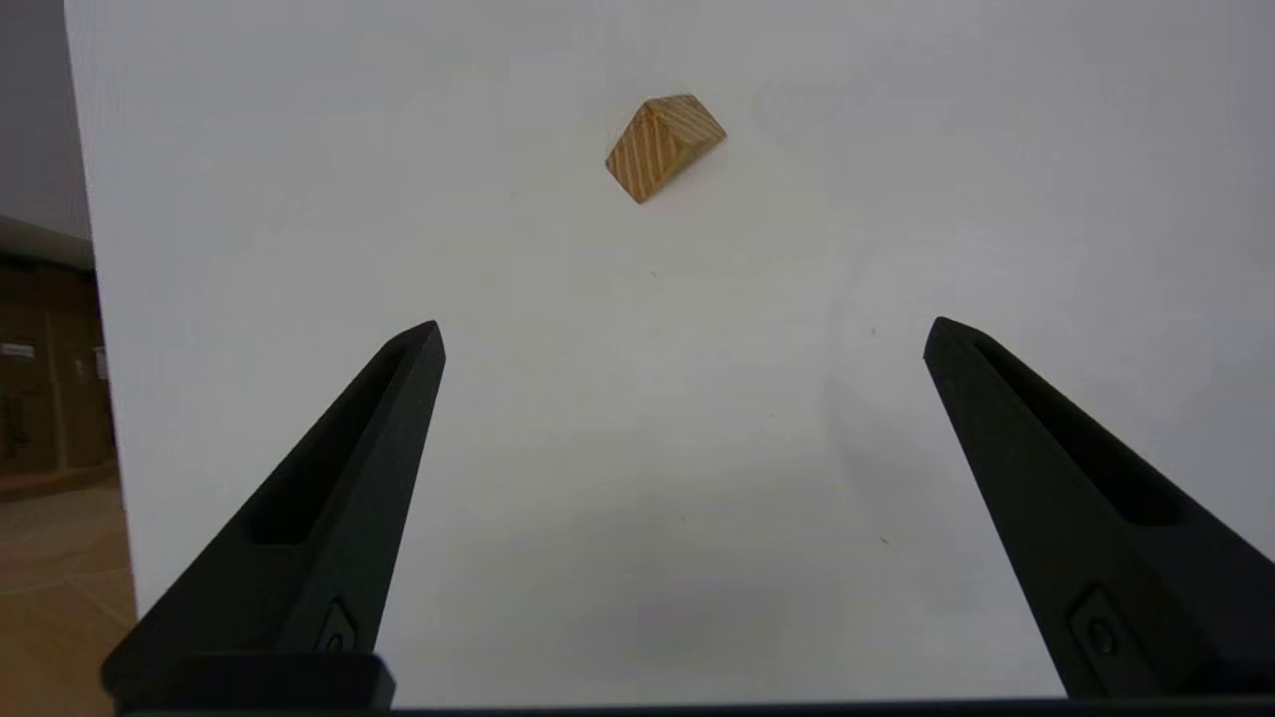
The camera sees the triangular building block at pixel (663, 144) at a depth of 0.249 m.
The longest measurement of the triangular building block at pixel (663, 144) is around 0.047 m.
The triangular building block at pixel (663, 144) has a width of 0.029 m.
